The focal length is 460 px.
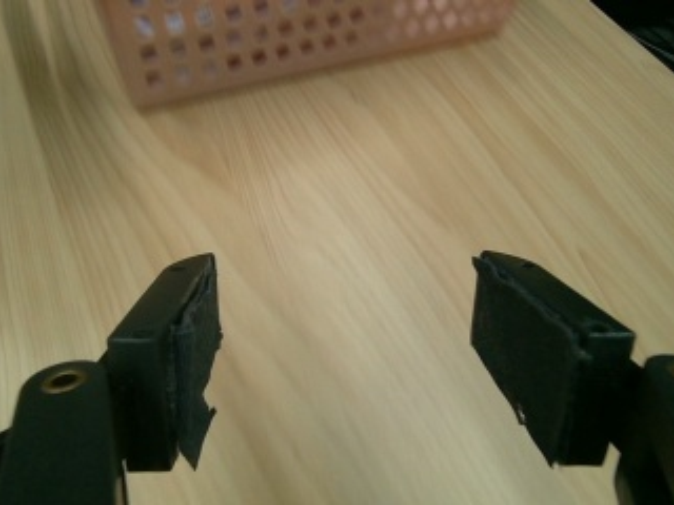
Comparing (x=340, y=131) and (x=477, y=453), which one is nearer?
(x=477, y=453)

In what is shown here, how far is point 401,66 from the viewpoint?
311mm

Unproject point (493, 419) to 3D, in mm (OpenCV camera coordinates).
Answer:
(67, 72, 202)

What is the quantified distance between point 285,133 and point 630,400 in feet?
0.741

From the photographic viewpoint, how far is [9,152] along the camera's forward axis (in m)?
0.227

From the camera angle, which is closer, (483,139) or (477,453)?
(477,453)

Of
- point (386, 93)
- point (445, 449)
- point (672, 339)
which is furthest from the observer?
point (386, 93)

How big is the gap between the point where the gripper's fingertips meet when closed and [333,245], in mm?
120

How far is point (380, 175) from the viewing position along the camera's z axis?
0.260 metres

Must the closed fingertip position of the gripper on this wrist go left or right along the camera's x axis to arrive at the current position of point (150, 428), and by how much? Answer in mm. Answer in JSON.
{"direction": "left", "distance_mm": 30}

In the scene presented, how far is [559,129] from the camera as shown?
305 millimetres

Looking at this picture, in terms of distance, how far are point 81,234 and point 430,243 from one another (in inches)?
6.84

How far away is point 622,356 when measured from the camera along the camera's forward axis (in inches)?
2.71

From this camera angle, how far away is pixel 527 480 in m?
0.191

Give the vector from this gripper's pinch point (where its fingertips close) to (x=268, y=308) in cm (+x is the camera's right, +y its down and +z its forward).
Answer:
(-3.3, 1.9, 9.6)

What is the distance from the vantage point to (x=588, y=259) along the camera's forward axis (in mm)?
255

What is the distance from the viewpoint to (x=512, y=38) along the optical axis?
0.348m

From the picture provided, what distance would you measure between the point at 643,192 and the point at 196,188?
0.865 ft

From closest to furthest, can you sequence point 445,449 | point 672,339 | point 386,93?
point 445,449, point 672,339, point 386,93

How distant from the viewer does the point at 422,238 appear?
0.797ft

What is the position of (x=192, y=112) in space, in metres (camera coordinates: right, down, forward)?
(-0.084, -0.081, 0.260)

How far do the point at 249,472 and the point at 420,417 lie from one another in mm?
74

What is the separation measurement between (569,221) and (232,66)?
0.684ft

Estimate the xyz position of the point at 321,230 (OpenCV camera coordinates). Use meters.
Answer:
(-0.008, -0.011, 0.235)

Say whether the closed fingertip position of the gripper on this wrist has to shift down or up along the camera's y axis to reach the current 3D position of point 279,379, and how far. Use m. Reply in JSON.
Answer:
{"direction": "down", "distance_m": 0.048}

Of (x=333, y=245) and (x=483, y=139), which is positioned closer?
(x=333, y=245)

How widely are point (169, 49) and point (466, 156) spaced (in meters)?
0.175
